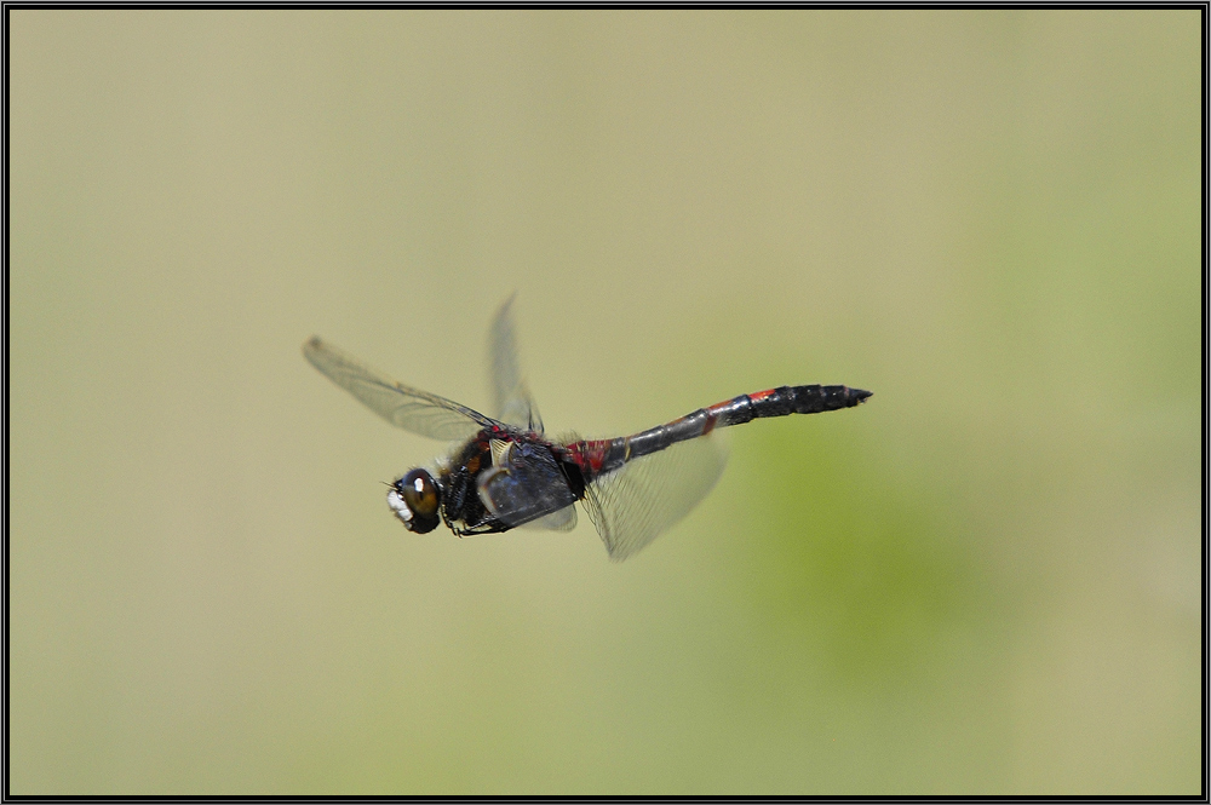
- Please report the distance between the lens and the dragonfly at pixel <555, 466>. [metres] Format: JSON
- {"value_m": 0.080}
